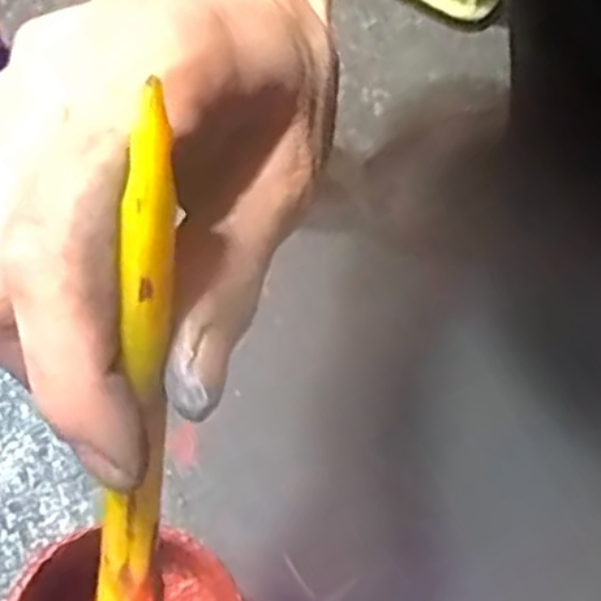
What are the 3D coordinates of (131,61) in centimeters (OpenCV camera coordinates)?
(-3.2, -4.4, 16.6)

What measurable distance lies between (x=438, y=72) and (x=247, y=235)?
48.0 centimetres

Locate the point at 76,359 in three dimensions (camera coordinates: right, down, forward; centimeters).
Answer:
(-3.9, 1.0, 15.2)

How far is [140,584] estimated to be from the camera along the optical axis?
0.183 m

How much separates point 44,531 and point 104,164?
366 millimetres

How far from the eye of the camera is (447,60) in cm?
63.7

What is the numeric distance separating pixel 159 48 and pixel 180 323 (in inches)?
2.01

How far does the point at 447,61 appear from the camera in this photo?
63.7 centimetres

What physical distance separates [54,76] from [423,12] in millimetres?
520

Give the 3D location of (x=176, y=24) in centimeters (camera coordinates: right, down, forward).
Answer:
(-2.4, -5.2, 17.0)

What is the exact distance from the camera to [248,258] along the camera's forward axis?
0.602ft

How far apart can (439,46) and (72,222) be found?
54.0cm

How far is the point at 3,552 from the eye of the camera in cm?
46.0

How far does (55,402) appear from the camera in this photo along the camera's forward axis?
0.154 meters

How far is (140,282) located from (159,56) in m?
0.043

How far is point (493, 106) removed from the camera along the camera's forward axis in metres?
0.588

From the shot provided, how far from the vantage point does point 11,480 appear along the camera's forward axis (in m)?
0.477

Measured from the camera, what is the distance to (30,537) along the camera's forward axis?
46.6cm
